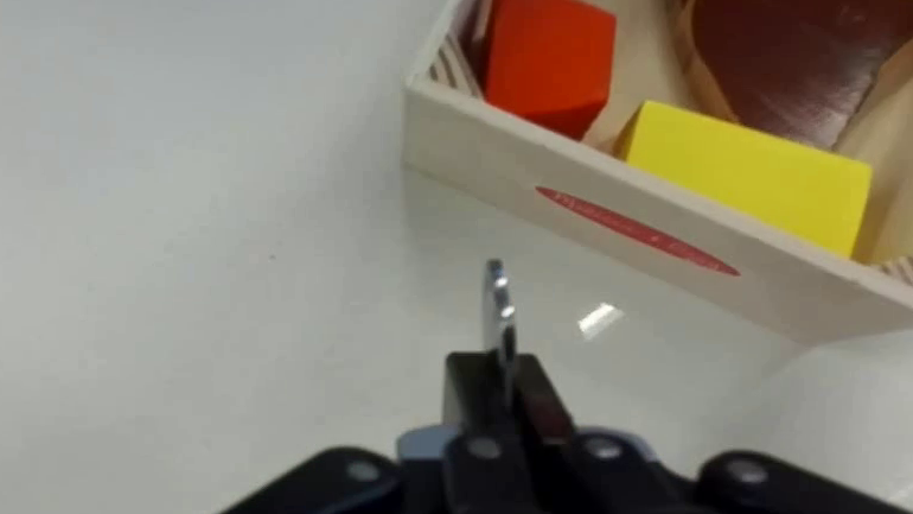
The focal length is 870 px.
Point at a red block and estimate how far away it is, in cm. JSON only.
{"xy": [548, 30], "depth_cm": 22.4}
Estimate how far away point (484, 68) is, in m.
0.227
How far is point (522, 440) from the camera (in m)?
0.138
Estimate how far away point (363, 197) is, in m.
0.266
